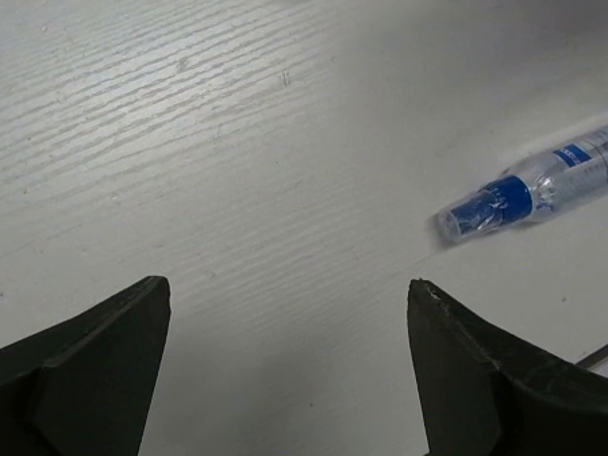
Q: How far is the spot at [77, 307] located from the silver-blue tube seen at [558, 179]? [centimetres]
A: about 23.3 centimetres
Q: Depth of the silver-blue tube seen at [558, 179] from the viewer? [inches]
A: about 10.1 inches
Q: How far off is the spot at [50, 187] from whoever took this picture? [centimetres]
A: about 23.1 centimetres
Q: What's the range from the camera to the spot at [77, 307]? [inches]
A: about 9.2 inches
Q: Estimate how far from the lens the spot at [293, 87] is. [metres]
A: about 0.255 metres
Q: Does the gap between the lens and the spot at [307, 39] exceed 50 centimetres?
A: nope
